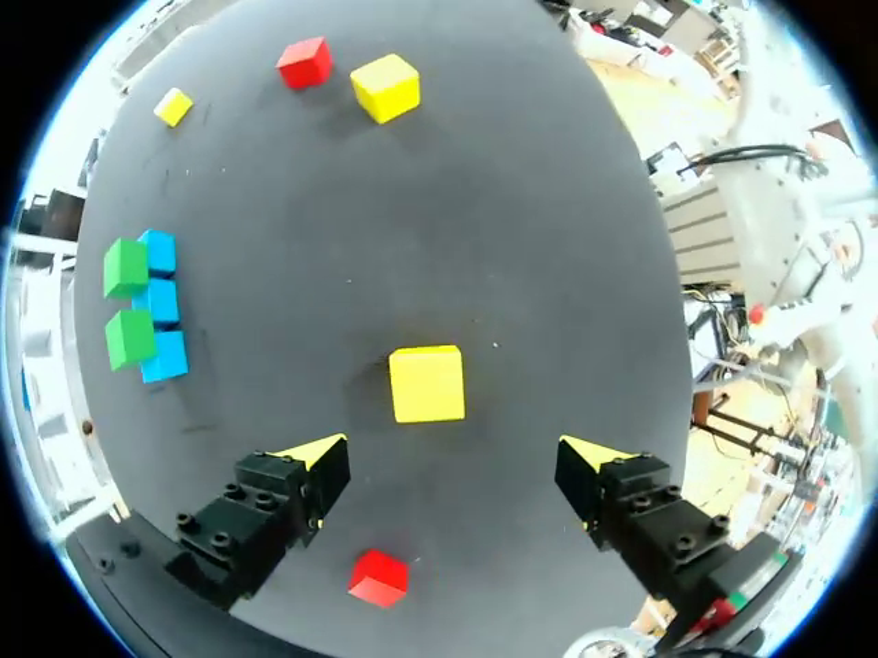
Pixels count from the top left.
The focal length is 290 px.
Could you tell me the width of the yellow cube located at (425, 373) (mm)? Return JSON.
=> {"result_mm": 30}
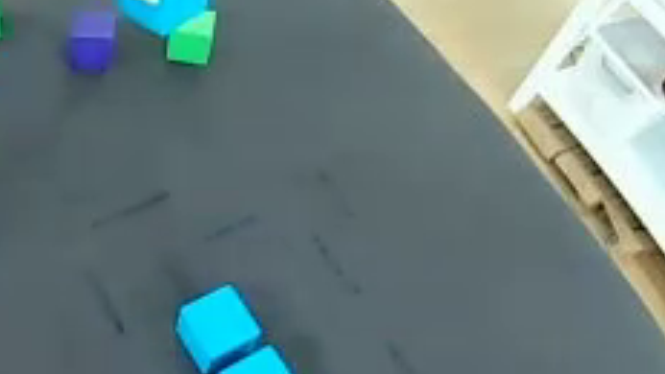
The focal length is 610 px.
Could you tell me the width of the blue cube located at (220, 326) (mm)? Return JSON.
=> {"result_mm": 36}
